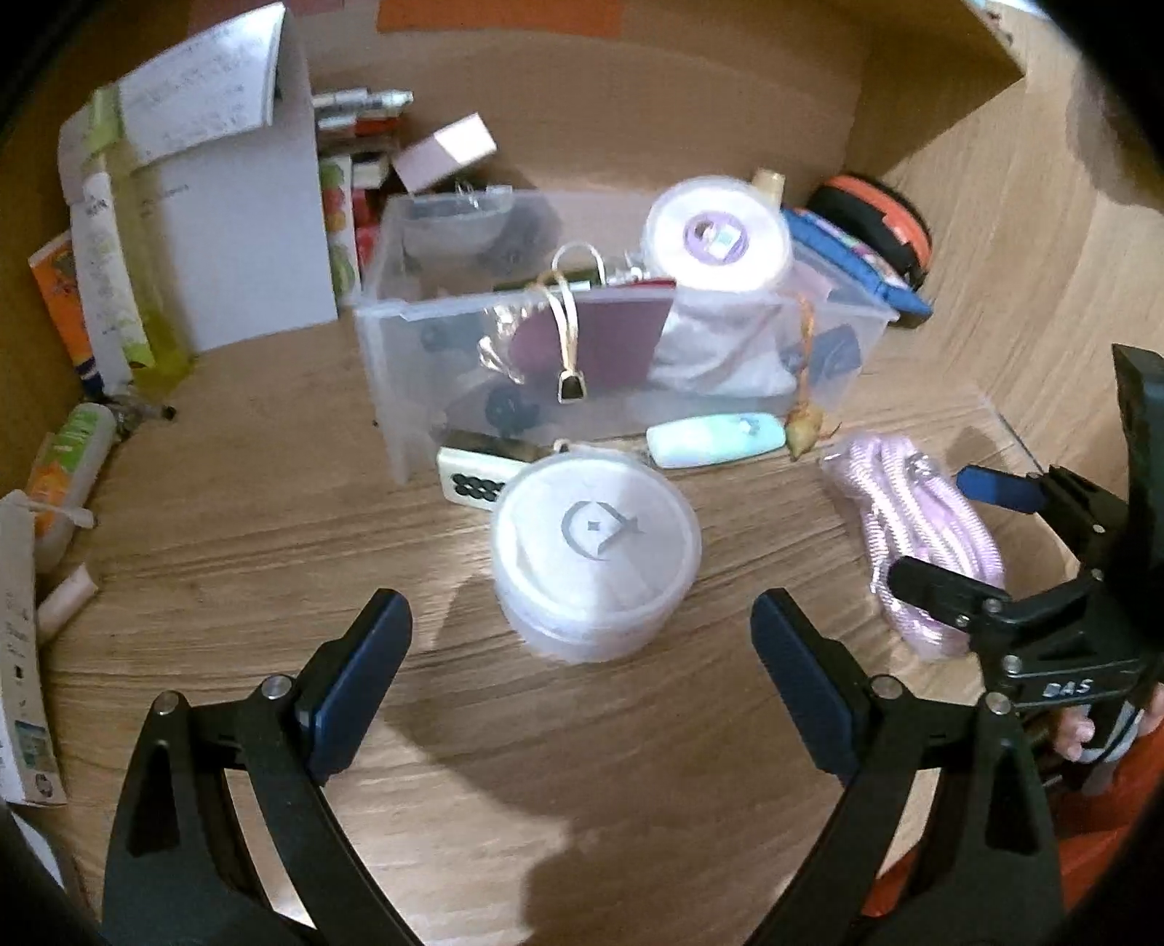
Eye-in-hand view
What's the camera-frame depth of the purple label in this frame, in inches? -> 6.7 inches
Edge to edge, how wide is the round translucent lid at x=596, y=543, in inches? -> 2.5 inches
